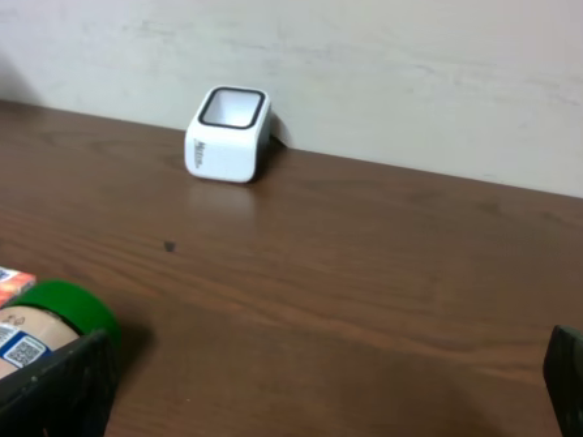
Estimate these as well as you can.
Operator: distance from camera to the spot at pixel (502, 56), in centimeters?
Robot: 48.2
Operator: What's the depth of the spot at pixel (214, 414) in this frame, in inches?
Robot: 10.4
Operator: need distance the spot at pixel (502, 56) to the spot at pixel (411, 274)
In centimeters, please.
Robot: 29.9
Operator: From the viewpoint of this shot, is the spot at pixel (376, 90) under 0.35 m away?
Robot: nope
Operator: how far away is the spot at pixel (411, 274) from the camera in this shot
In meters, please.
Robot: 0.386
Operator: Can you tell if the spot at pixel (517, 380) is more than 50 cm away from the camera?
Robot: nope
